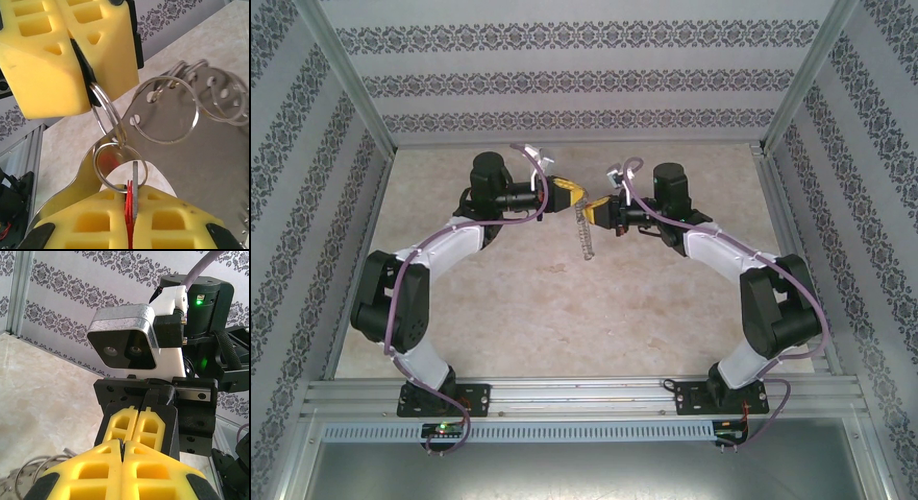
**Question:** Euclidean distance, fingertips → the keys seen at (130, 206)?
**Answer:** 0.8 in

